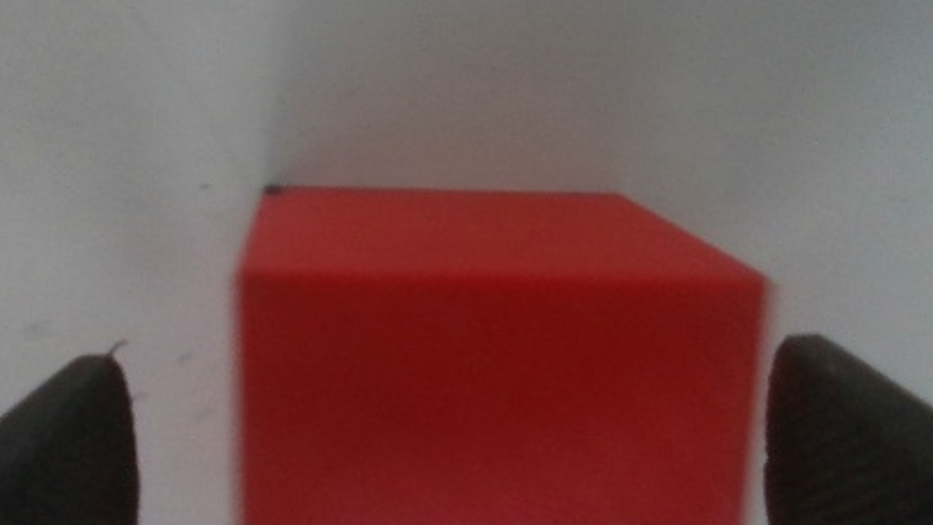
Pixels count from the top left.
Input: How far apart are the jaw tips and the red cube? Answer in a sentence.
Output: From the end effector fingertips to the red cube it is 1.2 centimeters.
